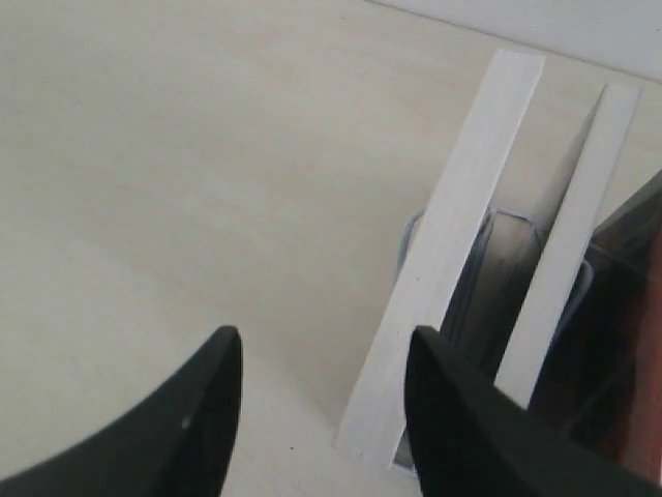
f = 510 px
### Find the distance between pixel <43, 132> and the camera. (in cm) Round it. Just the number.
48

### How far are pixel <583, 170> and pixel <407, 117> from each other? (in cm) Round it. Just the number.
28

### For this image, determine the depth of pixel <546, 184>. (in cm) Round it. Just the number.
38

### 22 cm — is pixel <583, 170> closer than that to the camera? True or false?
True.

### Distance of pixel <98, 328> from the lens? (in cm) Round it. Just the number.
40

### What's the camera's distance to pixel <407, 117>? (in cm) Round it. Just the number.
42

